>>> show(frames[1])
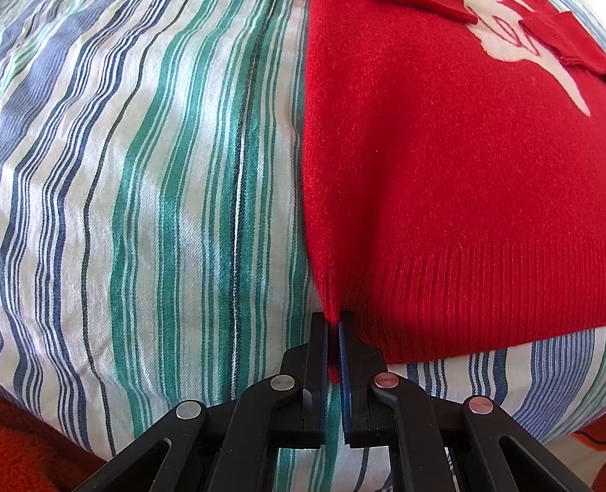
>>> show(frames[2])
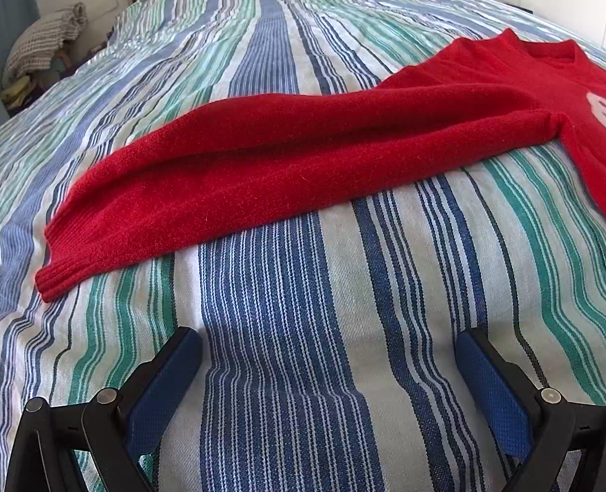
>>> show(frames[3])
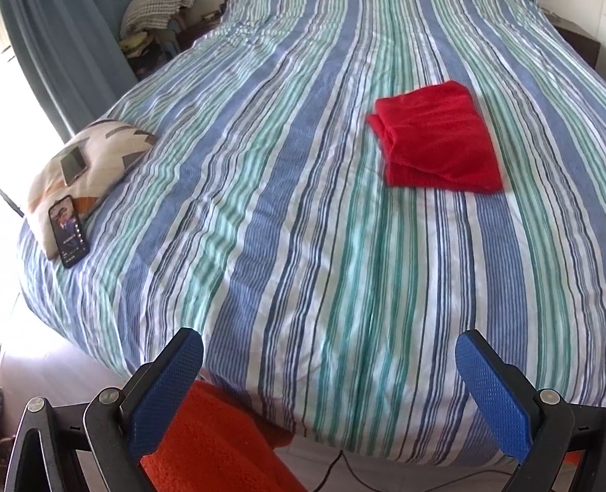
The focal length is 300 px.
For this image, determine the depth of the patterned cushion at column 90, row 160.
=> 58.8 centimeters
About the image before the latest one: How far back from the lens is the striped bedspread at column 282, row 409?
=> 8.2 centimeters
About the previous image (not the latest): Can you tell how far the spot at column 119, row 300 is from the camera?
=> 11.1 centimeters
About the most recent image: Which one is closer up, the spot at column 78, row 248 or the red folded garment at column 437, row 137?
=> The red folded garment at column 437, row 137
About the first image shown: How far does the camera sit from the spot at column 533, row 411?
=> 9.8 centimeters
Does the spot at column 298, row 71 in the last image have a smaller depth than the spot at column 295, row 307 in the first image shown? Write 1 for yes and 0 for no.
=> 0
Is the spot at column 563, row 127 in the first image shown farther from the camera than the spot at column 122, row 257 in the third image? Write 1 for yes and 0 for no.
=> 0
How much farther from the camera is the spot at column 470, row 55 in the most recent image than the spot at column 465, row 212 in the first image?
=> 52.2 centimeters
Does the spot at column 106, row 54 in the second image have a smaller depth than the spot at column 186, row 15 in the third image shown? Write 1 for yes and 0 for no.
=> 1
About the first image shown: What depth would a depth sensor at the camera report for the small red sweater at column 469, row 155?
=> 11.3 centimeters
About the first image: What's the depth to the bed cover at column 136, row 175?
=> 10.8 centimeters
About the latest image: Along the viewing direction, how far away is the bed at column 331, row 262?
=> 36.8 centimeters
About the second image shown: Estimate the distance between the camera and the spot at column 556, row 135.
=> 12.9 centimeters
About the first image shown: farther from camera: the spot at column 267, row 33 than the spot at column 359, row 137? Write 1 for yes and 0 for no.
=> 1
